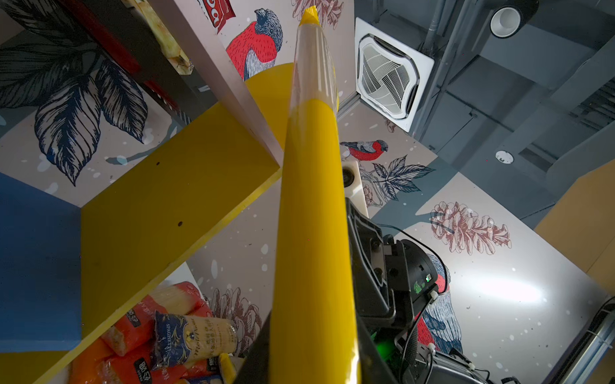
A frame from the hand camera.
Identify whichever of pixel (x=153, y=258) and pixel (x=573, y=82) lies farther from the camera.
pixel (x=573, y=82)
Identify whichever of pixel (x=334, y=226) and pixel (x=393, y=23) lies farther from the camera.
pixel (x=393, y=23)
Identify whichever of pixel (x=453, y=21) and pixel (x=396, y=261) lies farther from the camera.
pixel (x=453, y=21)
